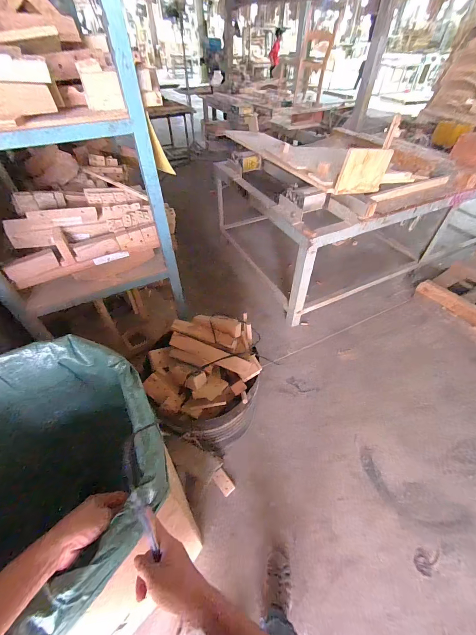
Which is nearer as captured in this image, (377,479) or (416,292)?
(377,479)

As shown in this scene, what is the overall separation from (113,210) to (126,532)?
45.80 inches

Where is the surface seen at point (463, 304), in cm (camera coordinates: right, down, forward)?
(167.2, -9.9, 196.1)

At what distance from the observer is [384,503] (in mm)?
1280

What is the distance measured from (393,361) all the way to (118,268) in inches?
73.58

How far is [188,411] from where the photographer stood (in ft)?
3.74

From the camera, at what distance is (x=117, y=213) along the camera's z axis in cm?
117.2

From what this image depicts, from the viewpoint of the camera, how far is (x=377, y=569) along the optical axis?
1153mm

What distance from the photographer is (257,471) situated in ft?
4.59

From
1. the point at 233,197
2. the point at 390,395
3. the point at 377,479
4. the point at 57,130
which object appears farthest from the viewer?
the point at 233,197

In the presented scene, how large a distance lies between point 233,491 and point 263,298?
148.5 centimetres

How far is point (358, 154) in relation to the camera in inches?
51.54

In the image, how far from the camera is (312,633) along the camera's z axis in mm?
1007

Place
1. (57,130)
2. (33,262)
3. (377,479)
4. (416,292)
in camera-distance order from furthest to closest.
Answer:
(416,292) > (377,479) > (33,262) > (57,130)

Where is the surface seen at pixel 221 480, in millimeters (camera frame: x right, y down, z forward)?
(-79, 796, 1294)

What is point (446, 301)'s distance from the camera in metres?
1.97

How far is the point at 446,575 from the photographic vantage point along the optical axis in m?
1.09

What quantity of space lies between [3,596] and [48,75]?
1.09 metres

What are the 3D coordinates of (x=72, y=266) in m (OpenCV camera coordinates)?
(-0.709, -0.218, 1.136)

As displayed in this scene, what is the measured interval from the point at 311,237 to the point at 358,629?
1.75 m

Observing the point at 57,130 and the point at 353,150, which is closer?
the point at 57,130

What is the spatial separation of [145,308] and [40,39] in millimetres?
1222

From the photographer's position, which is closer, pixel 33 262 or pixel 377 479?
pixel 33 262
